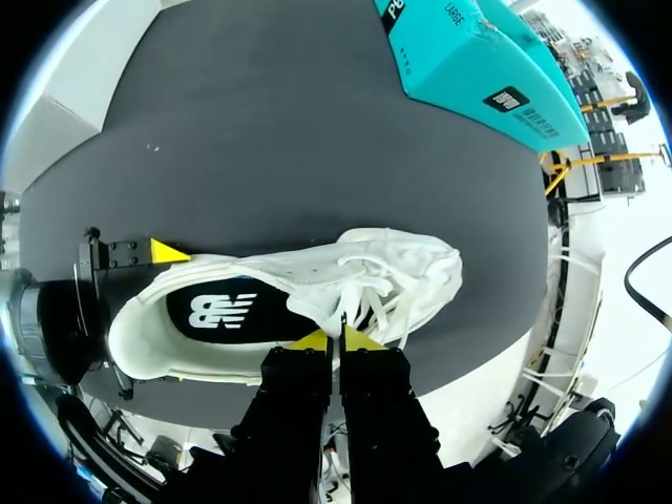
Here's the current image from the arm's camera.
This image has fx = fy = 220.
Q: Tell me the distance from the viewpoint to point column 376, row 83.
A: 21.5 centimeters.
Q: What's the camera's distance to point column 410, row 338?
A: 23.7 centimeters.
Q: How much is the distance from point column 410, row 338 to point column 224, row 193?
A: 25.4 centimeters.
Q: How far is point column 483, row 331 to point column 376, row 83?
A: 38.2 centimeters.
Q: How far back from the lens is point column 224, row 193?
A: 18.3 centimeters.
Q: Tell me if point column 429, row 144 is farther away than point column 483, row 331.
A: No.
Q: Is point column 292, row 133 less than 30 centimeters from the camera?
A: Yes.
